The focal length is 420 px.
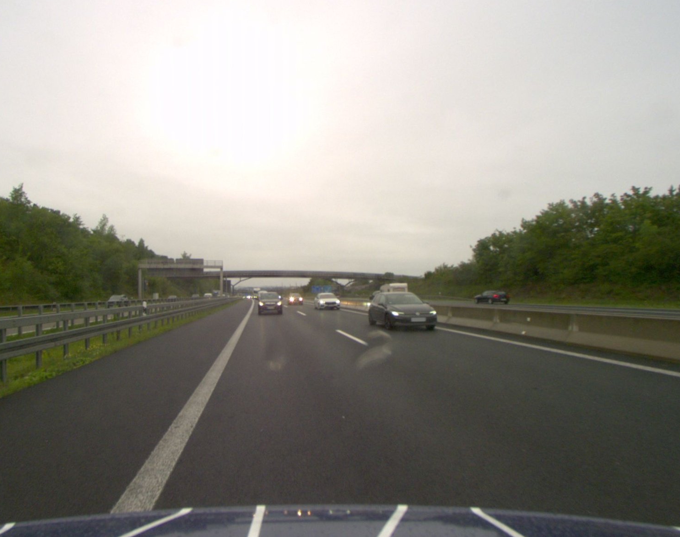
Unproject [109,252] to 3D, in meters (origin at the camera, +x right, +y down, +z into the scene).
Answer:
(-42.74, -3.09, 70.70)

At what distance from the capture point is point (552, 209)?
178 ft

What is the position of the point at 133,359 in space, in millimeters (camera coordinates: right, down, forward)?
(-5506, 2403, 10120)

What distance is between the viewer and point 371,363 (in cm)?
958

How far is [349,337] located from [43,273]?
45.9m

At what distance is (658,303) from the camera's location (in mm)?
36268

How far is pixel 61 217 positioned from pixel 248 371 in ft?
185

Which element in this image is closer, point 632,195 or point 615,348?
point 615,348

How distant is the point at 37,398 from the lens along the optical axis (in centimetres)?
603

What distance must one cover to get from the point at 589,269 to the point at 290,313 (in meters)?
32.3

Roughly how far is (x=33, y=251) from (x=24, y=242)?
290cm

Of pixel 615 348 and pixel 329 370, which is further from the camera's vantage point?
pixel 615 348

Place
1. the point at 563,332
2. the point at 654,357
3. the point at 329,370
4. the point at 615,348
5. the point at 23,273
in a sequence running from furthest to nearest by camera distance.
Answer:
the point at 23,273 > the point at 563,332 > the point at 615,348 > the point at 654,357 > the point at 329,370

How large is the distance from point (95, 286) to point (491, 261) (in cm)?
6013

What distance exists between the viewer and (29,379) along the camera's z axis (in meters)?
7.48

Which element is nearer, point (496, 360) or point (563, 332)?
point (496, 360)

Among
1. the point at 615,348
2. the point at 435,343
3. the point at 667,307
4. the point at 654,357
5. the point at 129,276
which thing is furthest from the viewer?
the point at 129,276

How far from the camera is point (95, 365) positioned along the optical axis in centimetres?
928

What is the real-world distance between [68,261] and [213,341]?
47.7 meters

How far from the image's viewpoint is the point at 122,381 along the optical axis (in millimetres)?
7388

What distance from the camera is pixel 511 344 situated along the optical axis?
1314 cm

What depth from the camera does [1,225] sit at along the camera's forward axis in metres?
46.5

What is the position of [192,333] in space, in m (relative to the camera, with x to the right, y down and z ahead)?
(-6.32, 2.74, 16.63)
